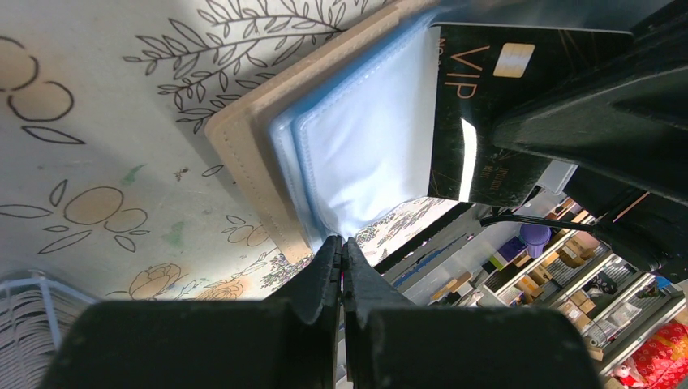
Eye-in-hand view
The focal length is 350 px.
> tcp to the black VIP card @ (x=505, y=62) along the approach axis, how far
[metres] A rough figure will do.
Close to 0.02m.
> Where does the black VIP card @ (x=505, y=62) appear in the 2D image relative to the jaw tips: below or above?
The black VIP card @ (x=505, y=62) appears above the jaw tips in the 2D image.
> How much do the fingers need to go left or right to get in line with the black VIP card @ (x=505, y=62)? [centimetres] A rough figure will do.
For the black VIP card @ (x=505, y=62): 5cm right.
